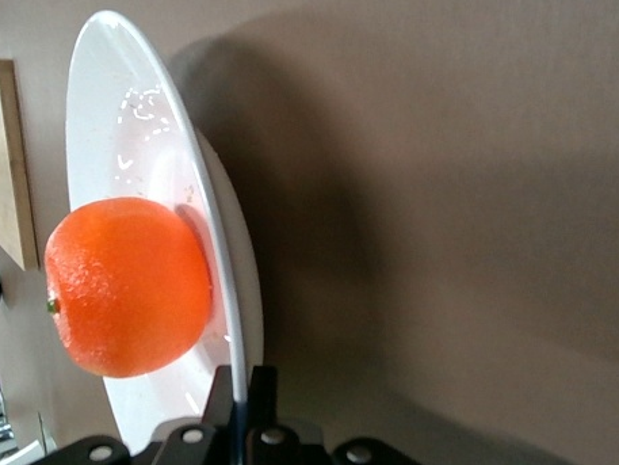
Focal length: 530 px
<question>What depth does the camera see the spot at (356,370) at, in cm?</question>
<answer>~17.4 cm.</answer>
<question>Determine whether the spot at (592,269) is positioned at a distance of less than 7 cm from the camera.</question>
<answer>No.</answer>
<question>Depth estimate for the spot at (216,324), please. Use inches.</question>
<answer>~8.4 in.</answer>
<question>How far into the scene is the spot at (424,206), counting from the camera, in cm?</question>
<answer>~14.2 cm.</answer>
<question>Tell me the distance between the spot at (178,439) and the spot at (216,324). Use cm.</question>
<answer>~9.7 cm.</answer>
